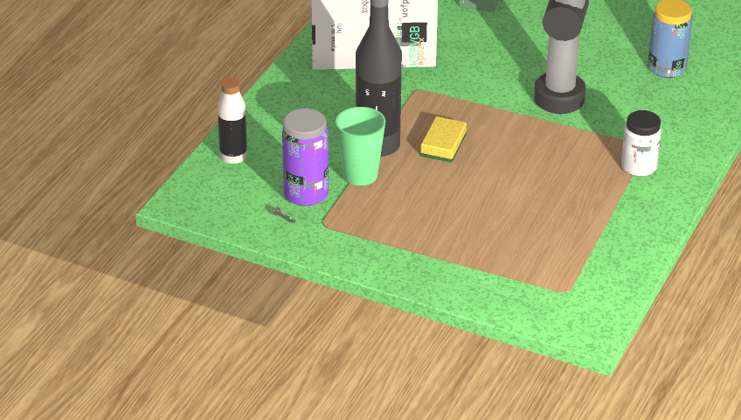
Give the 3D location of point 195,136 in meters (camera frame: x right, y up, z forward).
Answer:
(-0.423, 0.176, 5.211)

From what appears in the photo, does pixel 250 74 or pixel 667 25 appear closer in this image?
pixel 667 25

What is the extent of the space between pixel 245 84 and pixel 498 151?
1.822 metres

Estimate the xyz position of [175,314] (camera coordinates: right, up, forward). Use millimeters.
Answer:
(-426, -228, 4704)

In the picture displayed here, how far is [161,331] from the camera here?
4662 mm

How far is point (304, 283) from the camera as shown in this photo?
15.713 feet

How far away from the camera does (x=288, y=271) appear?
343.9 centimetres

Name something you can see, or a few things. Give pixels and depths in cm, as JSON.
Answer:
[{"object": "sponge", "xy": [443, 139], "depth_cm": 363.6}, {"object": "jar", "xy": [305, 157], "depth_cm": 346.9}]

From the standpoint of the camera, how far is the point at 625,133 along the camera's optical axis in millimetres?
3568

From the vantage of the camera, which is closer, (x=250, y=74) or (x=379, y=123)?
(x=379, y=123)

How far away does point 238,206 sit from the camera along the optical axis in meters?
3.536

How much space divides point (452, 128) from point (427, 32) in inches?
9.01

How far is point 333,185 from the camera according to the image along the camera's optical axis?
358.1 cm

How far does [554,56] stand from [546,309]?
1.791 ft

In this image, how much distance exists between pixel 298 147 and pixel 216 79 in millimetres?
1974

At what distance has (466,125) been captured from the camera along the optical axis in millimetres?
3674

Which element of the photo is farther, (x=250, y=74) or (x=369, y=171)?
(x=250, y=74)

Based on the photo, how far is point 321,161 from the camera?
3487 mm
